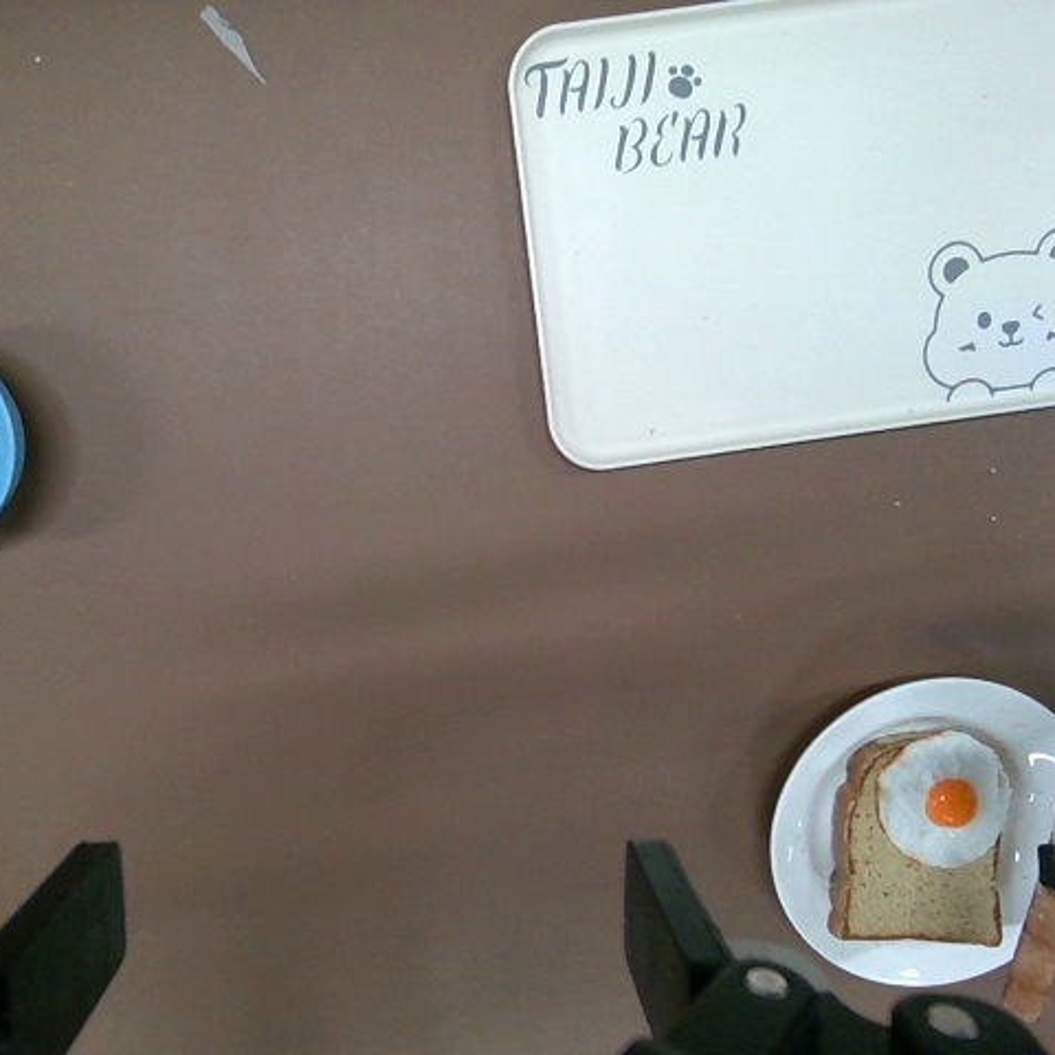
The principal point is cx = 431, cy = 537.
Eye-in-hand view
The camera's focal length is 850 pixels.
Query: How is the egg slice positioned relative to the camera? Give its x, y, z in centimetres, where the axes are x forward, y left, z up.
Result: (55.9, -34.0, -16.9)
